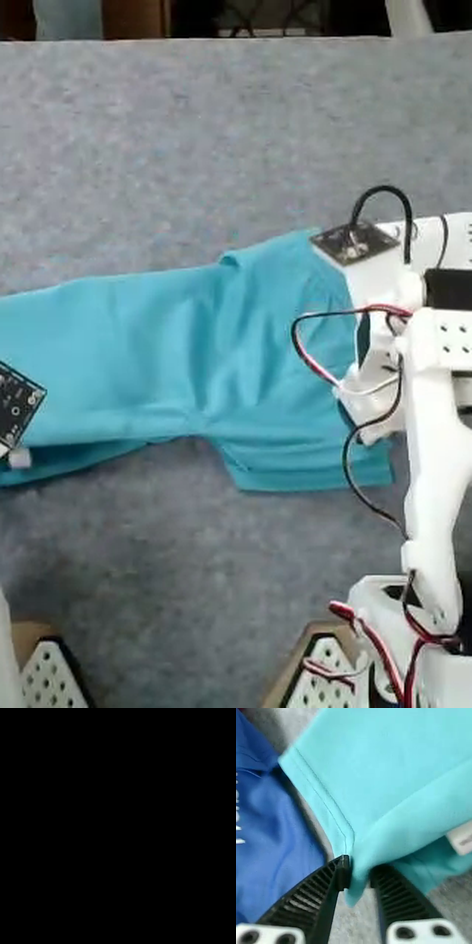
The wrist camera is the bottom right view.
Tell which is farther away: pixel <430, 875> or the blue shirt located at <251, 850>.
the blue shirt located at <251, 850>
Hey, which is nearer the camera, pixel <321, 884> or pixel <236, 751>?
pixel <321, 884>
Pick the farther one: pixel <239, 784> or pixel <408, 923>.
pixel <239, 784>
